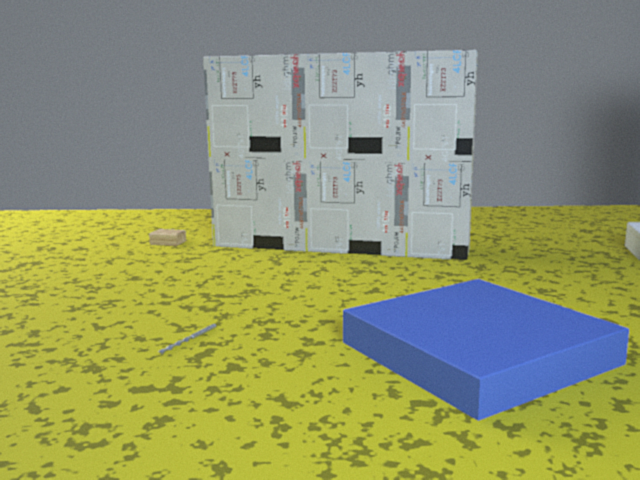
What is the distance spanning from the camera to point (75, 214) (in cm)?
90.7

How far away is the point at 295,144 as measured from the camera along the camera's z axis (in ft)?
2.177

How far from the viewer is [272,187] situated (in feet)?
2.233

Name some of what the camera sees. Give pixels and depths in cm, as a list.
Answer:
- block [167,237]: 71.7 cm

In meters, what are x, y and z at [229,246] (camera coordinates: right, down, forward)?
(-0.100, 0.007, 0.709)

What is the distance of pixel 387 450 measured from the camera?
312 mm

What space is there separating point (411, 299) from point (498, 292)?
0.066 meters

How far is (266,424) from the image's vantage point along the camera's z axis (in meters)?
0.337

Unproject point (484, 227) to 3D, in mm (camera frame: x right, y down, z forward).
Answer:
(202, -15, 792)

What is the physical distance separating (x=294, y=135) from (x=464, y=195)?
18.2cm

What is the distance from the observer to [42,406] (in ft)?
1.178

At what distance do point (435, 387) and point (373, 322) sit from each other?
65 millimetres

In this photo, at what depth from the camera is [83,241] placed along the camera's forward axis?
74.6 centimetres

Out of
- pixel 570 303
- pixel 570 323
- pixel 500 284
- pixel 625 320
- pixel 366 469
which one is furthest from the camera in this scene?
pixel 500 284

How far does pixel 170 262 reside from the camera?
652 mm

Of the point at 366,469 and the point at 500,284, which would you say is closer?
the point at 366,469

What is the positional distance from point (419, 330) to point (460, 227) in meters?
0.264

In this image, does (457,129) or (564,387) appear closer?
(564,387)
